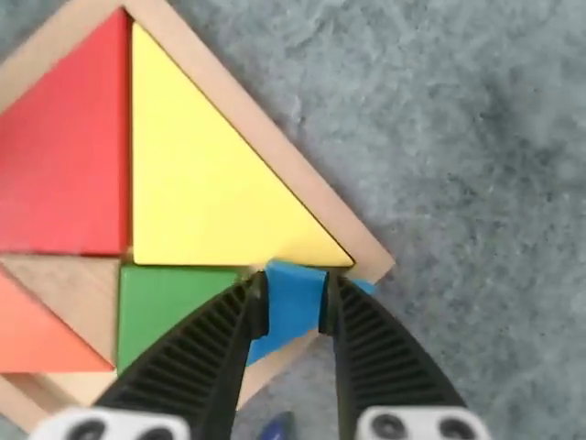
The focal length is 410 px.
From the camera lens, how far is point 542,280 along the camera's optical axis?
0.501ft

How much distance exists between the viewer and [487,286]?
15.0 cm

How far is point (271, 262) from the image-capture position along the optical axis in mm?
127

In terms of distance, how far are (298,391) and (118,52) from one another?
12.2 centimetres

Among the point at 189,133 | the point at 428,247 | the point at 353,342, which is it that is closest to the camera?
the point at 353,342

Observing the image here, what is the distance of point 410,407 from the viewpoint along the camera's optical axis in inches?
3.09

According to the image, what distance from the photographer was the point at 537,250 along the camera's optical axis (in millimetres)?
150

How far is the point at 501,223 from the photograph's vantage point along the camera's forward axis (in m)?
0.15

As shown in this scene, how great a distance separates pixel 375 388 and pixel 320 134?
0.08 metres

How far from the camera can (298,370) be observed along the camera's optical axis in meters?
0.15

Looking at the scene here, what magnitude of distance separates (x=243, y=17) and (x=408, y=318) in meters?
0.11

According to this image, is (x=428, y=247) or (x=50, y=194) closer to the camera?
(x=50, y=194)

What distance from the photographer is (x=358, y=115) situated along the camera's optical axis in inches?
5.29

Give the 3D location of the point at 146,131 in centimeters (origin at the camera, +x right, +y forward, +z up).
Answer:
(-4.4, 11.6, 2.5)

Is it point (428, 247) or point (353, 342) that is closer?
point (353, 342)

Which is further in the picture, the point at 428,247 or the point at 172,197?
the point at 428,247

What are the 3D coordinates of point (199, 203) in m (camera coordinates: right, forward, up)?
(-0.030, 0.122, 0.005)

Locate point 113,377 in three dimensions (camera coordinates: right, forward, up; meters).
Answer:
(-0.061, 0.136, -0.051)

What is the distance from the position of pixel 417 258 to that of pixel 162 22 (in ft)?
0.36

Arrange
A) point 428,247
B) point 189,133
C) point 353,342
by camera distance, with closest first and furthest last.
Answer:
point 353,342 < point 189,133 < point 428,247

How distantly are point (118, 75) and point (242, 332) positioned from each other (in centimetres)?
7.7

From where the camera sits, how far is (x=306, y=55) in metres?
0.13

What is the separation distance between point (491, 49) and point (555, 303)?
0.10 m
